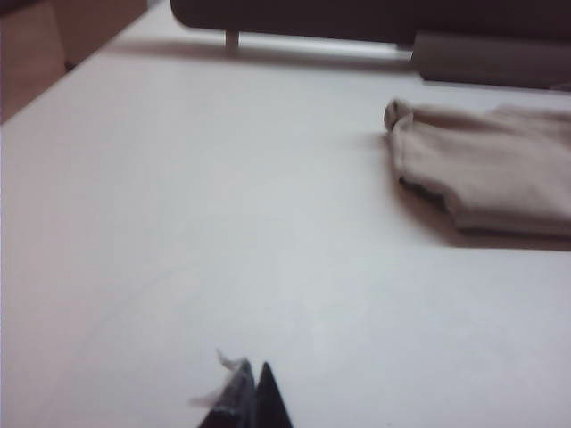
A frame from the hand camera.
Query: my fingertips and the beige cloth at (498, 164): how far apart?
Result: Approximately 33.3cm.
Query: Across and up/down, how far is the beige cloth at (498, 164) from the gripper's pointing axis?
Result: Right: 18.6cm, down: 5.5cm.
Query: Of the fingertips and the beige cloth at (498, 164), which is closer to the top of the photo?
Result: The beige cloth at (498, 164).
